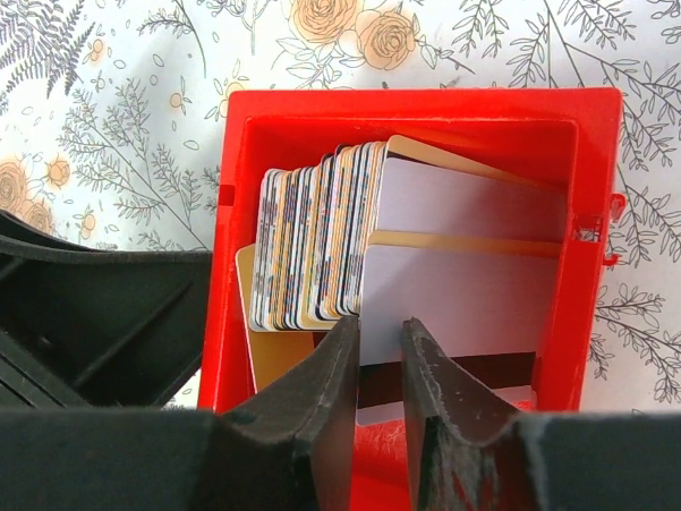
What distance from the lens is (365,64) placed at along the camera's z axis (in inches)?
9.08

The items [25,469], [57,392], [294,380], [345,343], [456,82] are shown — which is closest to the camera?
[25,469]

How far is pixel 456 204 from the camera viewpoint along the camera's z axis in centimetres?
14.8

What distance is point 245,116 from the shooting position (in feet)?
0.537

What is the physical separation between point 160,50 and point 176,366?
20.1 centimetres

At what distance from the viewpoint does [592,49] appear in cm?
18.4

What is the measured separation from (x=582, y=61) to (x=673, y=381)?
0.127 meters

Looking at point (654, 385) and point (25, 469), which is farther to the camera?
point (654, 385)

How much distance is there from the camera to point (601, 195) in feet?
0.391

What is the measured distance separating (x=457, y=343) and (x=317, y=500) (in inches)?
3.66

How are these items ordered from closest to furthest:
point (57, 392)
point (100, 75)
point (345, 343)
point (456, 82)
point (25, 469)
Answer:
1. point (25, 469)
2. point (345, 343)
3. point (57, 392)
4. point (456, 82)
5. point (100, 75)

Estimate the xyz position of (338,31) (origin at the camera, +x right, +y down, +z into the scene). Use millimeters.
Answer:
(-1, -108, 238)

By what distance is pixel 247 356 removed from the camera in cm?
17.3

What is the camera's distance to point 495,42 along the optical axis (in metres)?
0.202

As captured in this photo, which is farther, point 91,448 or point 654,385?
point 654,385

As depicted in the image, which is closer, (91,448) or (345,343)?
(91,448)

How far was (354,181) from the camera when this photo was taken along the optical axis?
0.149m

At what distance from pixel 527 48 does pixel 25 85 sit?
0.330 metres

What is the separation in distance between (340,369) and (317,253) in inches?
2.39

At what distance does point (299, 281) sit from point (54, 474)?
0.410 feet

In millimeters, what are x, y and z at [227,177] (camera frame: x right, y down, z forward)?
(-37, -26, 166)

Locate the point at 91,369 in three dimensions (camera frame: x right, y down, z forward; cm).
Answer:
(-7.8, 3.6, 16.1)

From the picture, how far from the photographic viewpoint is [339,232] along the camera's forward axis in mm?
151
